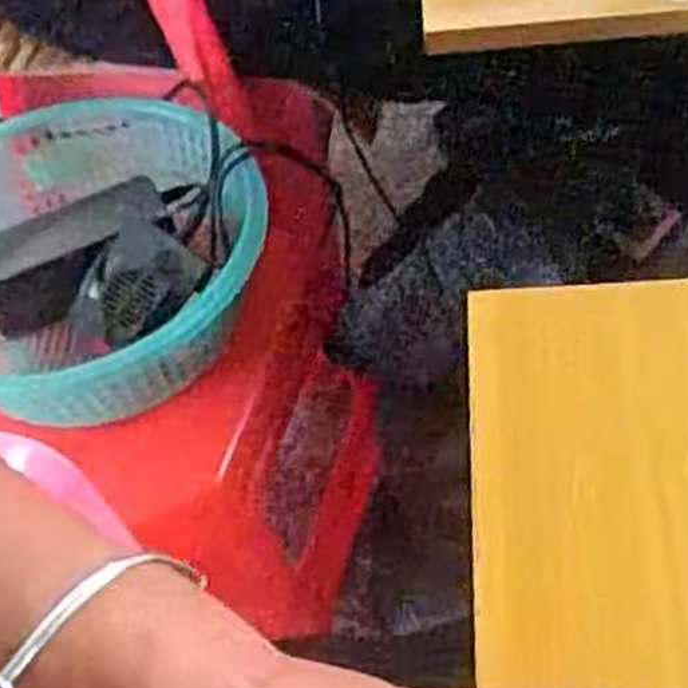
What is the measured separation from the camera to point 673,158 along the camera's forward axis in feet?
2.60

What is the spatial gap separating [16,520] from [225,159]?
1.463 feet

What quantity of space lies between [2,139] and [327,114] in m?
0.23

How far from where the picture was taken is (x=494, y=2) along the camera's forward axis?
1.798 ft

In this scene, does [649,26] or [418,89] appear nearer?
[649,26]

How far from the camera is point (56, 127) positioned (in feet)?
2.39

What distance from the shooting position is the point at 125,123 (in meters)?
0.72

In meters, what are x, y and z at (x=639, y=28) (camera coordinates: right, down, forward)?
(0.147, -0.158, 0.489)

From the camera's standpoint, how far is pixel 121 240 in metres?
0.69

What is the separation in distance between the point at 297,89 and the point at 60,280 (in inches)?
9.29

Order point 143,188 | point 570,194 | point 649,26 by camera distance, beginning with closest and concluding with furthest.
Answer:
1. point 649,26
2. point 143,188
3. point 570,194

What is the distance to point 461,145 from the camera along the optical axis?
31.80 inches

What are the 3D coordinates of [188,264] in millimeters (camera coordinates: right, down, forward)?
(-95, -51, 651)

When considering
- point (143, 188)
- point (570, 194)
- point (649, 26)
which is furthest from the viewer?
point (570, 194)

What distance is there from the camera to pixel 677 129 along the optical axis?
2.525 ft

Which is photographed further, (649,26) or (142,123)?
(142,123)

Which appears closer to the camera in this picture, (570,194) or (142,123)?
(142,123)

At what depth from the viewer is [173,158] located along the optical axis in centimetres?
72.3

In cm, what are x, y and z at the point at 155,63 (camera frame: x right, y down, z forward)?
(-14.0, -21.2, 78.2)

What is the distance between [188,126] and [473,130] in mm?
229

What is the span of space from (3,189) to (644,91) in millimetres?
469

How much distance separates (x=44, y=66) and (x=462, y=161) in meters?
0.33

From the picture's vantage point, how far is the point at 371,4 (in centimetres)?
73.4
